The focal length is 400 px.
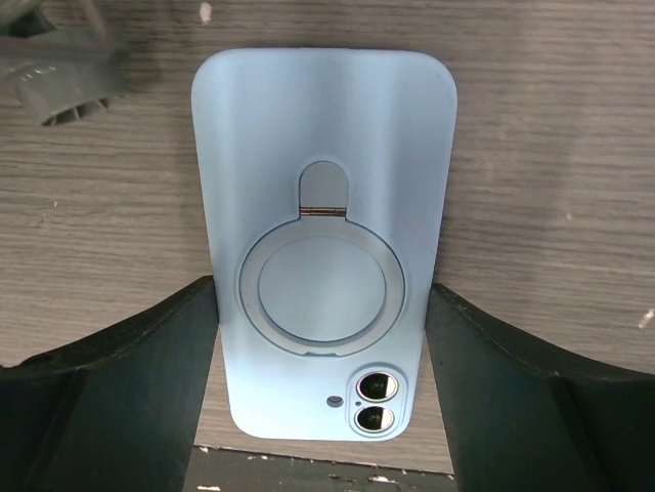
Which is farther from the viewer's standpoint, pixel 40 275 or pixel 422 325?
pixel 40 275

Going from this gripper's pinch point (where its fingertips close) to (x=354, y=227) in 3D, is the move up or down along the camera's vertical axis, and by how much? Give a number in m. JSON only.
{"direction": "up", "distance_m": 0.024}

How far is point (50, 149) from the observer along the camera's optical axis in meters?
0.142

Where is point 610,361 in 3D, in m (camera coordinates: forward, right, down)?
(0.158, 0.112, 0.046)

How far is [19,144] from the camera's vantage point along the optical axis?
5.59 inches

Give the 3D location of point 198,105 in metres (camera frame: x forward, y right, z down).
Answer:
(0.115, -0.038, -0.040)

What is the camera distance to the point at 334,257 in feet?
0.428

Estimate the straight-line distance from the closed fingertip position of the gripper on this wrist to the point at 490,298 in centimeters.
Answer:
6.4

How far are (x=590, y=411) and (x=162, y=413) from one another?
0.294 feet

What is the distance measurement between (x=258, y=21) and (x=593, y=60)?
0.327ft

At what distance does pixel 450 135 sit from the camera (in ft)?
0.384

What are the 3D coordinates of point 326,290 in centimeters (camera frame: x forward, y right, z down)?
(13.5, -0.1, 1.5)

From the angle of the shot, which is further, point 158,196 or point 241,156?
point 158,196

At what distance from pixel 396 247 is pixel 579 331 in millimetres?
86

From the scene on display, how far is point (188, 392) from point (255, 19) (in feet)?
0.366

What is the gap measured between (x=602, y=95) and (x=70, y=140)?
0.175m

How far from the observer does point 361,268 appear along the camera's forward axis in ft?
0.432

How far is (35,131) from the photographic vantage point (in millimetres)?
140

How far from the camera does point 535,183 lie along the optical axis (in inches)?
5.20

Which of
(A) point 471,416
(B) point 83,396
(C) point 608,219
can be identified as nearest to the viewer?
(B) point 83,396

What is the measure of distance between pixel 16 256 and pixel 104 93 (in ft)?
0.321

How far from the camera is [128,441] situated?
8.1 cm

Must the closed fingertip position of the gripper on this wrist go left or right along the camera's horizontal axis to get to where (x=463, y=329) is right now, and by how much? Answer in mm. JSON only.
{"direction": "right", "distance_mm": 38}

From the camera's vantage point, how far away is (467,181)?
134 millimetres

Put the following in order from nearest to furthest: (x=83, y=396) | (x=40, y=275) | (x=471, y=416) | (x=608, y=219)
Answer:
(x=83, y=396) < (x=471, y=416) < (x=608, y=219) < (x=40, y=275)

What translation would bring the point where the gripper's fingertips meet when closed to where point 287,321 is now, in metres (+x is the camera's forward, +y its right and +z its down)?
(-0.009, -0.012, 0.009)
